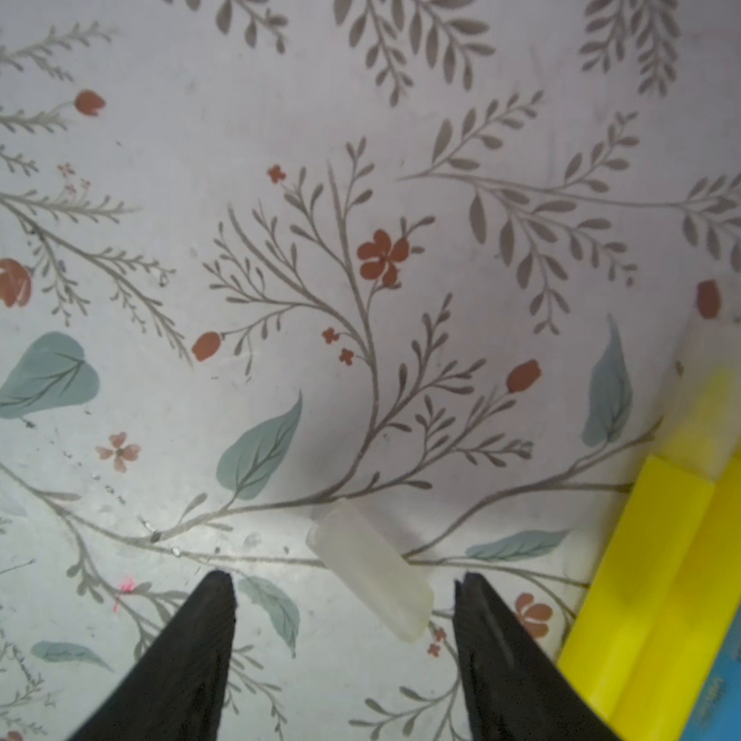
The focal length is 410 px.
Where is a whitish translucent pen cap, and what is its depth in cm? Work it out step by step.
Position in the image: (729, 353)
Endpoints: (678, 465), (740, 325)
Apparent span = sqrt((740 - 678)**2 + (465 - 325)**2) = 153 px
Real span ~ 3.9 cm
Distance from the camera = focal length * real span / apparent span = 410 * 3.9 / 153 = 10.5 cm
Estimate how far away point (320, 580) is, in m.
0.122
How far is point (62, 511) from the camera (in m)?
0.119
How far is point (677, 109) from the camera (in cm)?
10.2
